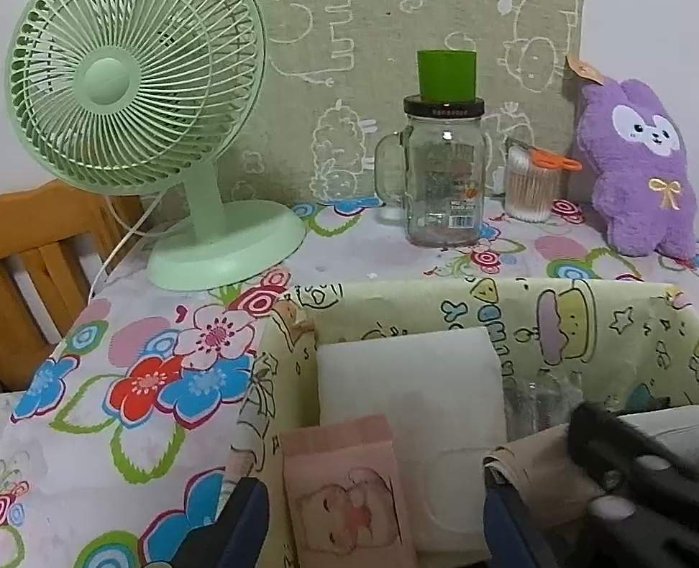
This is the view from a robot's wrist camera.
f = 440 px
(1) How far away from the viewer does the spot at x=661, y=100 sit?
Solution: About 17.3 inches
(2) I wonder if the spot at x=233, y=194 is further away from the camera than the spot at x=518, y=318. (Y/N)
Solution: Y
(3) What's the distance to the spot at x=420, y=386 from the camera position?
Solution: About 6.1 inches
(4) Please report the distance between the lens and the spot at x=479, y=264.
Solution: About 15.4 inches
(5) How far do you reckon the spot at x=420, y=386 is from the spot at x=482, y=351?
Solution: About 1.1 inches
